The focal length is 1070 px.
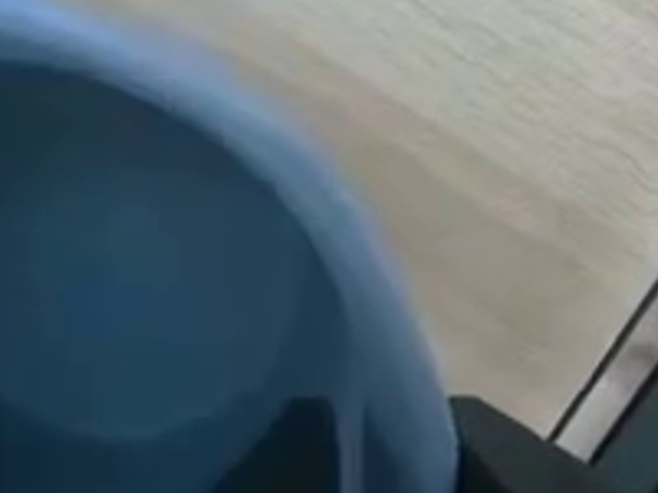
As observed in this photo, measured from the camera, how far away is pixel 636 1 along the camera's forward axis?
0.173 meters

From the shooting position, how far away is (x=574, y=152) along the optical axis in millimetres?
178

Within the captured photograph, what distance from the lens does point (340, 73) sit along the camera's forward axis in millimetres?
174

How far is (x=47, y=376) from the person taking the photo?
0.501 feet

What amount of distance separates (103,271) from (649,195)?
3.60 inches

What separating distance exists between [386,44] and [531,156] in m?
0.030

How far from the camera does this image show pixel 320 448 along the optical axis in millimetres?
91

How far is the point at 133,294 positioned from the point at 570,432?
0.282ft

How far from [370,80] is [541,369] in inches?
2.29

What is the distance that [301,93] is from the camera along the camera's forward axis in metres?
0.174

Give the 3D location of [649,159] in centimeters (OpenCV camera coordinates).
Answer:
(5.3, -1.4, 17.9)

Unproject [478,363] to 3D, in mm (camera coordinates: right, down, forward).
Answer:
(26, 20, 186)

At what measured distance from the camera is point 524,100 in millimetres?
176

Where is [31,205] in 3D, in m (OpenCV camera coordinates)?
(-0.041, -0.006, 0.146)

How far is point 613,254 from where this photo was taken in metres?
0.183

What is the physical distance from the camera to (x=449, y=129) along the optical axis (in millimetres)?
176
